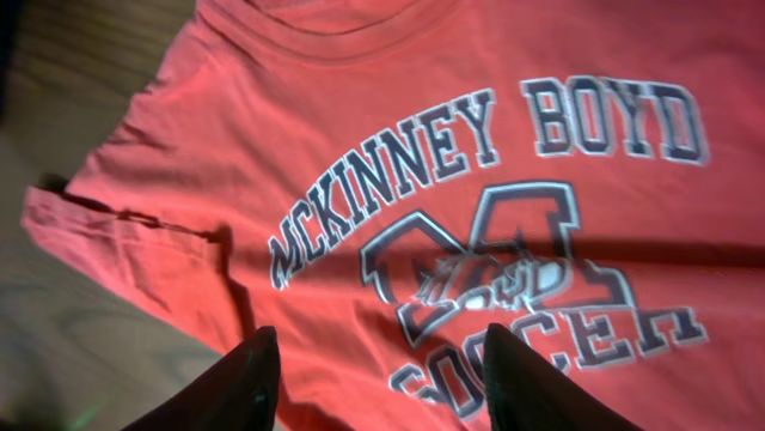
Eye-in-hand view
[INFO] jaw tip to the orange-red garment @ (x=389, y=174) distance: 17 centimetres
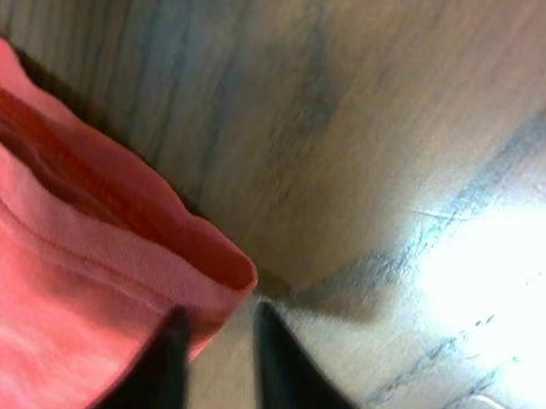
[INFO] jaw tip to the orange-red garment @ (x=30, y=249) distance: 5 centimetres
